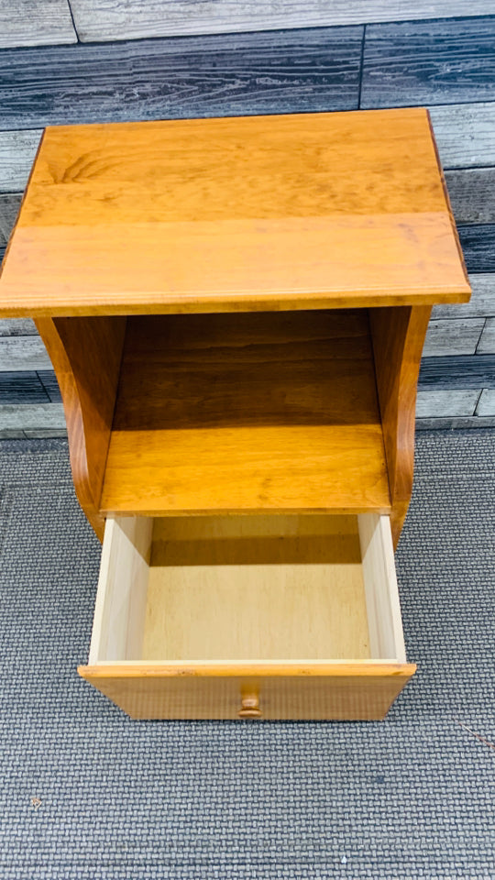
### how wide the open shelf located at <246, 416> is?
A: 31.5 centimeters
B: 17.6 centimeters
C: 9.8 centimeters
A

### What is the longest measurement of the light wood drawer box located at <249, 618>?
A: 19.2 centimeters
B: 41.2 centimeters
B

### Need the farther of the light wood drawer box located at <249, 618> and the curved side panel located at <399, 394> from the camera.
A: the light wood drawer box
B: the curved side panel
A

